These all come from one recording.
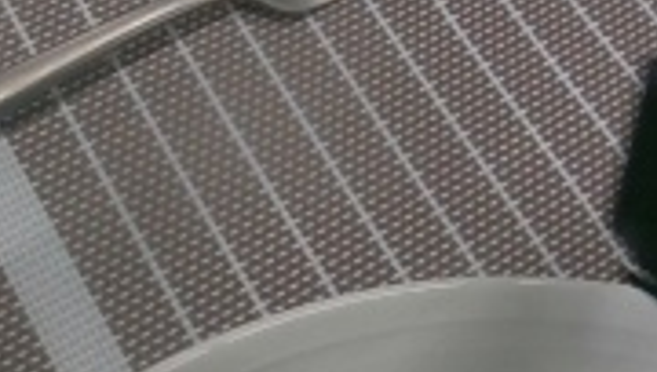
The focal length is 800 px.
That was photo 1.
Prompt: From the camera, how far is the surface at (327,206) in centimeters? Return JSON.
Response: {"estimate_cm": 14.7}

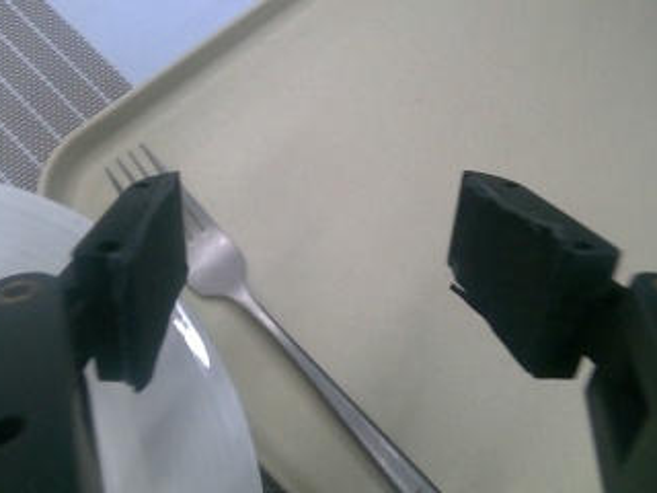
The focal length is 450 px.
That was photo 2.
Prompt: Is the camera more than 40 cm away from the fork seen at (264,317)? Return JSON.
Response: {"estimate": false}

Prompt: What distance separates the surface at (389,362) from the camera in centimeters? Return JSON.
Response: {"estimate_cm": 17.3}

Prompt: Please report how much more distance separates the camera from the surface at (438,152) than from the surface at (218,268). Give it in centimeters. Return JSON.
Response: {"estimate_cm": 4.0}

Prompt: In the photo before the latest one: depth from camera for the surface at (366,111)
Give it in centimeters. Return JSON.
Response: {"estimate_cm": 15.4}

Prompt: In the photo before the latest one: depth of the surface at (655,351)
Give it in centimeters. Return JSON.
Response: {"estimate_cm": 11.8}

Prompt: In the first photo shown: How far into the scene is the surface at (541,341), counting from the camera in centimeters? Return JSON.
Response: {"estimate_cm": 11.5}

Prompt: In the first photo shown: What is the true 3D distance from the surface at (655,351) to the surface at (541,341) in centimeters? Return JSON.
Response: {"estimate_cm": 1.7}

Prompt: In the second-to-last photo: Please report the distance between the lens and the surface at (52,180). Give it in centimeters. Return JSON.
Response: {"estimate_cm": 13.8}

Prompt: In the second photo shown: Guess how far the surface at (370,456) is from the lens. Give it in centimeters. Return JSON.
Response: {"estimate_cm": 16.2}

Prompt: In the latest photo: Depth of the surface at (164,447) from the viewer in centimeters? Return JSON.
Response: {"estimate_cm": 12.6}

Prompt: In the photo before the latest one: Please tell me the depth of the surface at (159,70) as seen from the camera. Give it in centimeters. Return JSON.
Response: {"estimate_cm": 14.8}

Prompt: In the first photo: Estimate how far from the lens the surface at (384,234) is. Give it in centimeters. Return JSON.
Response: {"estimate_cm": 14.8}

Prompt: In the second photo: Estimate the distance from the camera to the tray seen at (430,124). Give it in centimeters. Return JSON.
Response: {"estimate_cm": 21.0}

